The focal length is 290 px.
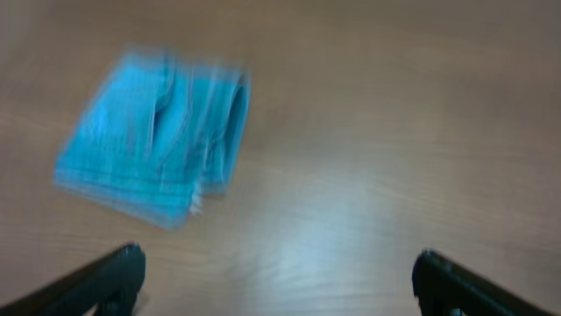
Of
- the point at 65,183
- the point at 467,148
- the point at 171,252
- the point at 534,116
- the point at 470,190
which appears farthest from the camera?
the point at 534,116

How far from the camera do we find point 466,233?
464 mm

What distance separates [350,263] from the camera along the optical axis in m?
0.430

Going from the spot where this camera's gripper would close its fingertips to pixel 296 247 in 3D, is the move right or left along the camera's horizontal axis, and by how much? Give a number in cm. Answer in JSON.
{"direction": "right", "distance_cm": 2.4}

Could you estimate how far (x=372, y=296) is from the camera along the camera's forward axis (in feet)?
1.353

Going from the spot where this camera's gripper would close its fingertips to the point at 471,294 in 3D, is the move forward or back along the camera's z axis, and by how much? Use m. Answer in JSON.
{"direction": "back", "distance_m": 0.027}

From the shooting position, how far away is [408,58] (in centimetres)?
62.2

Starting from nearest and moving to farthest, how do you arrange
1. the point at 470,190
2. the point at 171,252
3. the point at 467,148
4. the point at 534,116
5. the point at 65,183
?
1. the point at 171,252
2. the point at 65,183
3. the point at 470,190
4. the point at 467,148
5. the point at 534,116

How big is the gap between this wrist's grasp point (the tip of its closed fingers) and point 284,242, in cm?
35.3

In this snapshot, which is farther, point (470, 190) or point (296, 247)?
point (470, 190)

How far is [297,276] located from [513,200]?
1.329 feet

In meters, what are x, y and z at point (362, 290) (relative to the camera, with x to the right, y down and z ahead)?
(0.119, 0.194, 0.415)

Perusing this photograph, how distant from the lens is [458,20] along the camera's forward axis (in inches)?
27.10

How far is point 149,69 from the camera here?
509 millimetres

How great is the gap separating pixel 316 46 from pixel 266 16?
0.141 metres

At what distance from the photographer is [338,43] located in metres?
0.624

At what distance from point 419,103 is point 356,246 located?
0.323m

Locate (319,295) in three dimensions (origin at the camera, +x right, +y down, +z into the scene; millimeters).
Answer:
(55, 196, 407)

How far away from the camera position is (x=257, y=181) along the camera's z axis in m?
0.473

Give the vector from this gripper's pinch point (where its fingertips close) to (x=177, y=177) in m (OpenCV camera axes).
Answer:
(-0.150, -0.006, 0.318)

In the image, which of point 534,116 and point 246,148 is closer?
point 246,148

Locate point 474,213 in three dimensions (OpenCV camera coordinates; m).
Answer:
(0.328, 0.094, 0.480)

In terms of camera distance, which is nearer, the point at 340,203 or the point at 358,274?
the point at 358,274

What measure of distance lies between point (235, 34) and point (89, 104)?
315 millimetres

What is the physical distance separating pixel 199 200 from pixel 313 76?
1.082ft

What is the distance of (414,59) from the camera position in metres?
0.622

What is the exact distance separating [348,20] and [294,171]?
0.405 m
